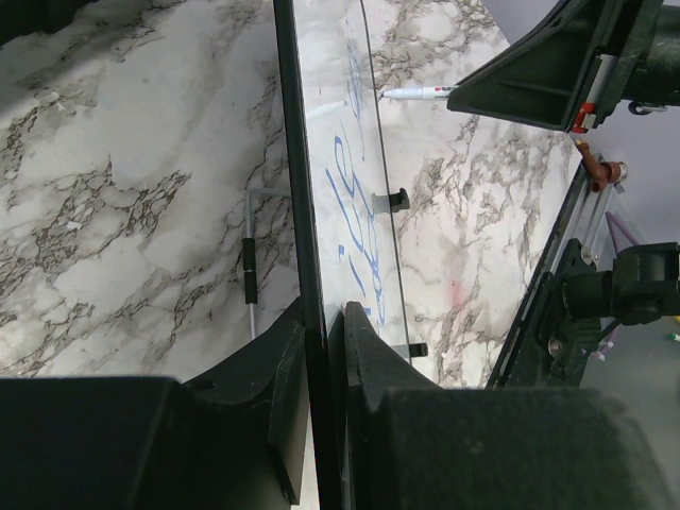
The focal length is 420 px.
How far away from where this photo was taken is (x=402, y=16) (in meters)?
0.521

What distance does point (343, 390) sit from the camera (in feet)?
0.389

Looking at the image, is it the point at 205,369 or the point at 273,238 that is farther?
the point at 273,238

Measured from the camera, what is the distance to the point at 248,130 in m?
0.368

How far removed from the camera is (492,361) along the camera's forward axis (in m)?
0.489

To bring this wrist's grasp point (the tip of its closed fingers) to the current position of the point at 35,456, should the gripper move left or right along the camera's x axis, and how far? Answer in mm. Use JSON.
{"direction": "left", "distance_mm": 17}

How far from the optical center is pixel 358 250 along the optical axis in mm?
193

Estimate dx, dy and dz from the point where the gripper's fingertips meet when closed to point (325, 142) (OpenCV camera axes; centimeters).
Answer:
(0.0, -6.3, 0.7)

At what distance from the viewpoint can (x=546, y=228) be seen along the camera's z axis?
1.998 feet

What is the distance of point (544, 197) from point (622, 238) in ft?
0.765

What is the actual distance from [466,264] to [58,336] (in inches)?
16.01

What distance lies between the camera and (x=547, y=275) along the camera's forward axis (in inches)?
22.82

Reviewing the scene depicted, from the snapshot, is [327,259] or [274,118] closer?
[327,259]

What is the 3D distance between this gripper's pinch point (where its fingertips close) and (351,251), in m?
0.036

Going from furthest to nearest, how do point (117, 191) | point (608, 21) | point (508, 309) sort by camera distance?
point (508, 309) → point (117, 191) → point (608, 21)

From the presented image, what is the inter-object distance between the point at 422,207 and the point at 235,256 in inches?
9.04

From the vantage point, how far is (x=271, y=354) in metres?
0.094

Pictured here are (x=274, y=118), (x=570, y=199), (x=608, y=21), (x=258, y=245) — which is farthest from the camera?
(x=570, y=199)

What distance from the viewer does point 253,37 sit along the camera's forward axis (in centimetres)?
39.0

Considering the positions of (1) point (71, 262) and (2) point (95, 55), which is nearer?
(1) point (71, 262)

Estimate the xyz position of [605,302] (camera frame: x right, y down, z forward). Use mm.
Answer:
(336, 54, 528)

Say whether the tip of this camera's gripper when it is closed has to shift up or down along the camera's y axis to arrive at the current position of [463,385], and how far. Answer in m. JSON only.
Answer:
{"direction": "down", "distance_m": 0.119}

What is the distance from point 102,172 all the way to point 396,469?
32.8 cm

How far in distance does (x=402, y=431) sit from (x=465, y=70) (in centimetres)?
63.2

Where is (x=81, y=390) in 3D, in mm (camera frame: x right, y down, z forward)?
(-22, 11, 34)

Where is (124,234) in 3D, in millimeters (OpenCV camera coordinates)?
(-157, -19, 297)
